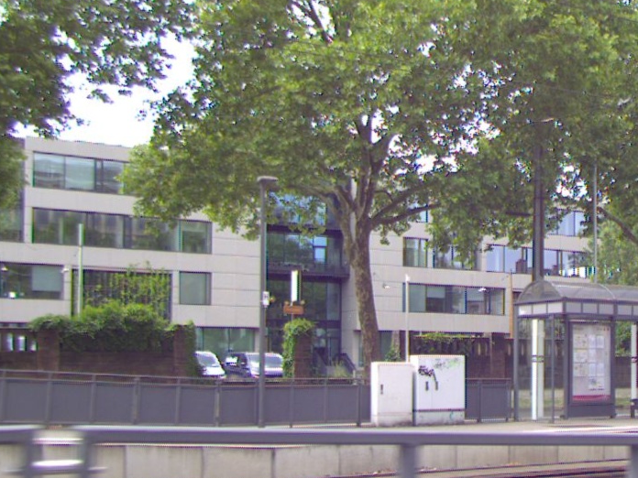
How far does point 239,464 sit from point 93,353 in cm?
2271

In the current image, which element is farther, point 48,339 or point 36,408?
point 48,339

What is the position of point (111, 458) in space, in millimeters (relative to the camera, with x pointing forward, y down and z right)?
(12229, 2783, -2677)

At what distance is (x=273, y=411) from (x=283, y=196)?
2004 cm

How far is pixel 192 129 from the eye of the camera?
2662cm

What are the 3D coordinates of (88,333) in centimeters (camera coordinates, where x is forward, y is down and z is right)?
(3445, 340, -820)

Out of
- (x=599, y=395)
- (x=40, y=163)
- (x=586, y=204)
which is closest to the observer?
(x=599, y=395)

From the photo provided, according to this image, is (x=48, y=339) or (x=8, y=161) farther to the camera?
(x=48, y=339)

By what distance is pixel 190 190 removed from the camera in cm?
2625

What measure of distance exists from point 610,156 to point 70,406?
21.6 meters

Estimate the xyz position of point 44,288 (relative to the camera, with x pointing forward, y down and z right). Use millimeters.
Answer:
(72227, 3805, -20212)

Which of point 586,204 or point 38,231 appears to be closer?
point 586,204

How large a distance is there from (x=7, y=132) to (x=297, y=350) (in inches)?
549

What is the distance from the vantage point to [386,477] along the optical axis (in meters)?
11.9

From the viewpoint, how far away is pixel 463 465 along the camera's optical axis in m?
12.7

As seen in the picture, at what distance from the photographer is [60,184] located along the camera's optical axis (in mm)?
68396

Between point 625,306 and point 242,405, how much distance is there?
27.2 ft

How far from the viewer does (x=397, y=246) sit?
3040 inches

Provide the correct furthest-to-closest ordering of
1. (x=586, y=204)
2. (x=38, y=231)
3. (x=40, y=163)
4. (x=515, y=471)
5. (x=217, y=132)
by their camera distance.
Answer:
(x=38, y=231), (x=40, y=163), (x=586, y=204), (x=217, y=132), (x=515, y=471)

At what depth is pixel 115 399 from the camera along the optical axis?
1657 cm

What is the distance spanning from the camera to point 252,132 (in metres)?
27.5

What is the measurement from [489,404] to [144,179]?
57.5 feet

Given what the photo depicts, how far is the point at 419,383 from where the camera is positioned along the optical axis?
60.1 feet
